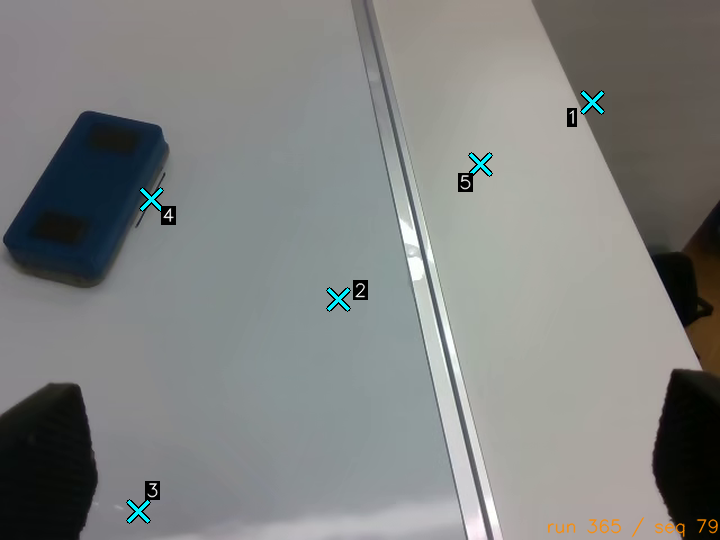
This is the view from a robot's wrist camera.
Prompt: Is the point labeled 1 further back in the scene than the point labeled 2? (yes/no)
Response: yes

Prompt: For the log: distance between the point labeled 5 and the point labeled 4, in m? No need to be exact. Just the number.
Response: 0.23

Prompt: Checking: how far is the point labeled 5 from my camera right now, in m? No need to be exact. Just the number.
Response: 0.49

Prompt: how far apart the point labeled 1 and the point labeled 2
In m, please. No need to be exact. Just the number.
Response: 0.70

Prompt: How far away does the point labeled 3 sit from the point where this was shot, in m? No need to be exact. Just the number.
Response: 0.33

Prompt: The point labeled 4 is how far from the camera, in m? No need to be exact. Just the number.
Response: 0.46

